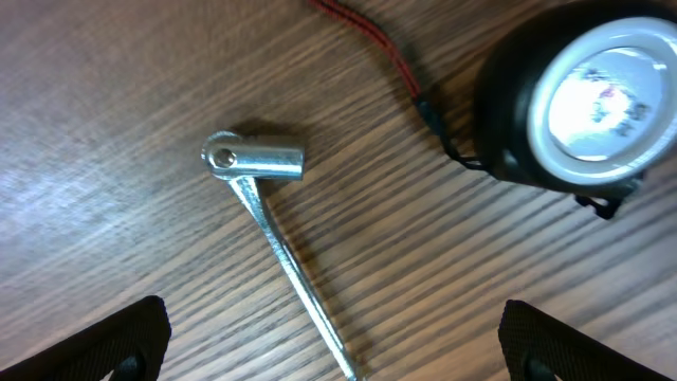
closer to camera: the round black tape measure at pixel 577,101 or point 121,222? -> the round black tape measure at pixel 577,101
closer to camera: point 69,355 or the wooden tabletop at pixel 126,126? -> point 69,355
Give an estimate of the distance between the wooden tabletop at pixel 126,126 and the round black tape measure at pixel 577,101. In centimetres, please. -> around 14.7 cm
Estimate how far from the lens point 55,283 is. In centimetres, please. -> around 14.2 cm
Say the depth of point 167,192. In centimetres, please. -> around 13.3 cm
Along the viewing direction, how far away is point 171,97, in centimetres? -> around 12.4 cm
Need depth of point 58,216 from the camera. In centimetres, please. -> around 13.4 cm
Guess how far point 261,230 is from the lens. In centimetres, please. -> around 13.9 cm
